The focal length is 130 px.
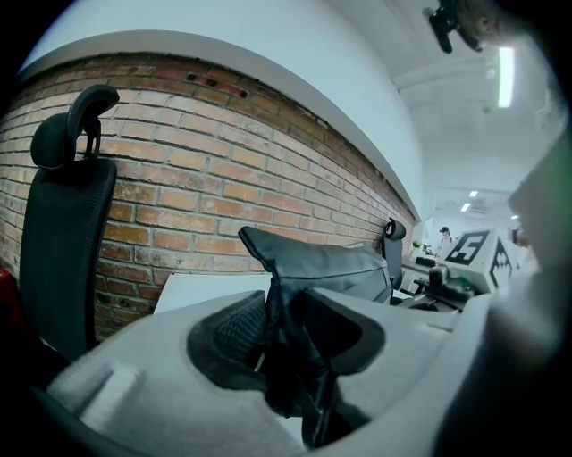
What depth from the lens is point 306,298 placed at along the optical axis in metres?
0.097

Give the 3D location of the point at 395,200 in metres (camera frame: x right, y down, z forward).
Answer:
(1.113, -0.267, 1.138)

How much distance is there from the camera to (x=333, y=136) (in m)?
0.571

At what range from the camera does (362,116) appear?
0.469 m

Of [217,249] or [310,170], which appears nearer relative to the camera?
[217,249]

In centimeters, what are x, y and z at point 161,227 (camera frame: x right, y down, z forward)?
(-34.2, 0.2, 29.2)

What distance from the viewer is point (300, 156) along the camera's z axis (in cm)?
49.4

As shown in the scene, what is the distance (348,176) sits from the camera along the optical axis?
26.10 inches

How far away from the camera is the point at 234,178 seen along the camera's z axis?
1.255ft

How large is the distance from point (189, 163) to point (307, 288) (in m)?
0.420

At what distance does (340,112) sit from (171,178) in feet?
2.040

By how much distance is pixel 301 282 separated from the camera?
10.5 centimetres

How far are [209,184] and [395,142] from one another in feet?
3.876

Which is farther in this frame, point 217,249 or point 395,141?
point 395,141

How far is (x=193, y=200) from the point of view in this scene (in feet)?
1.088

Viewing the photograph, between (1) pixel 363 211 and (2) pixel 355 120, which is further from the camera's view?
(1) pixel 363 211

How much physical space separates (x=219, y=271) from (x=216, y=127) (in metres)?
0.452

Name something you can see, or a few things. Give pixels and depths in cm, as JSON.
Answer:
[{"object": "black bag fabric", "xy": [321, 263], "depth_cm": 12.6}]
